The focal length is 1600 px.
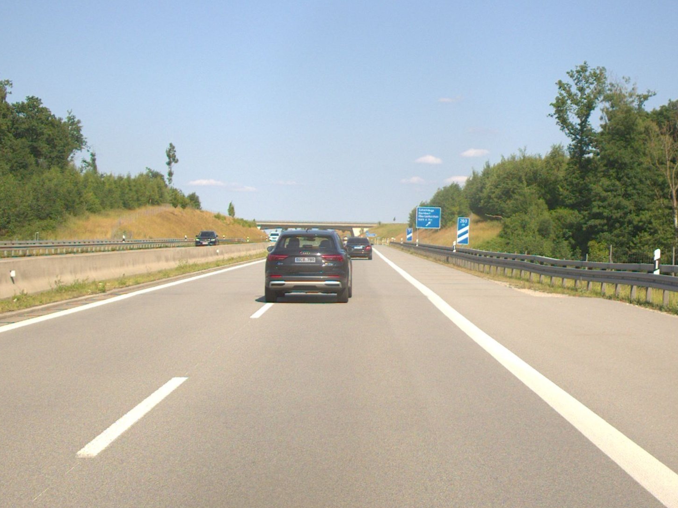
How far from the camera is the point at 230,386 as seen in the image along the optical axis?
52.6 ft

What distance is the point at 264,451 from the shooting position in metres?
11.2

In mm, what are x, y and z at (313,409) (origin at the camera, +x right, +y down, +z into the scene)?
(-219, 1347, 13947)

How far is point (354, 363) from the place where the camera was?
19042 mm

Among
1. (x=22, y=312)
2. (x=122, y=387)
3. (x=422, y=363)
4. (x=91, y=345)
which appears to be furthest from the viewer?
(x=22, y=312)

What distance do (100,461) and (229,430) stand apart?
1875 millimetres

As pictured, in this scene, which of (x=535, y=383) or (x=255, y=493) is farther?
(x=535, y=383)

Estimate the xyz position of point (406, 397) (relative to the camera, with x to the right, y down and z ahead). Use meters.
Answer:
(0.64, 1.34, 15.10)

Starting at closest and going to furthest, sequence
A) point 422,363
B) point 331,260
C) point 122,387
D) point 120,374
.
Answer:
point 122,387
point 120,374
point 422,363
point 331,260

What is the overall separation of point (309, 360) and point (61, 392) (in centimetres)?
470

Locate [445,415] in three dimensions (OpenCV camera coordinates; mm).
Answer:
(900, 1363, 13572)

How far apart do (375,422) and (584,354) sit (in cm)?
800

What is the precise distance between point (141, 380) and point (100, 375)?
73 cm

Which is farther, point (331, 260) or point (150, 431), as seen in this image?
point (331, 260)

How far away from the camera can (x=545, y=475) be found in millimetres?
10388

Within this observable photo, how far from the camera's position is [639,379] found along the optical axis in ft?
56.2

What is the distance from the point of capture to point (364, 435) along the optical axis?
12.2 meters

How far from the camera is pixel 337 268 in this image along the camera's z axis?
32.4 m

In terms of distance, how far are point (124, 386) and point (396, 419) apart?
145 inches

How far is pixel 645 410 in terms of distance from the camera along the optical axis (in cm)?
1403

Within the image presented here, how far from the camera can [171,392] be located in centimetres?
1521

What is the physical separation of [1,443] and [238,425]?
203 centimetres

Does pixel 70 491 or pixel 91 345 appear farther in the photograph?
pixel 91 345
